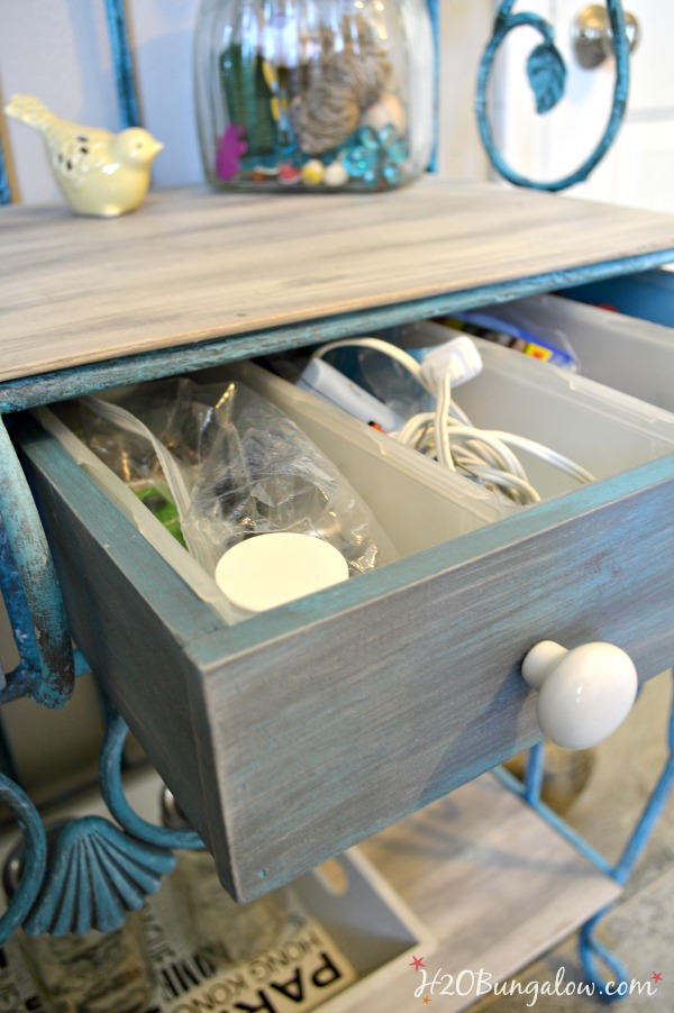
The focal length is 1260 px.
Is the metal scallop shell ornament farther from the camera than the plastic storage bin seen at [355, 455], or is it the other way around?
metal scallop shell ornament
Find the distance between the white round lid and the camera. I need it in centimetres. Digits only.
45.4
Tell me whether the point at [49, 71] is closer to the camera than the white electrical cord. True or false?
false
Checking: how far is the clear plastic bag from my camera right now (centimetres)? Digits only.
54.4
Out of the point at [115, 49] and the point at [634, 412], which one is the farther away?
point at [115, 49]
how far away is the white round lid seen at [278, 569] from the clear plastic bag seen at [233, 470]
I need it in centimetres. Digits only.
10.0
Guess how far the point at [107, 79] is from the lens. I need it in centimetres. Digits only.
80.1
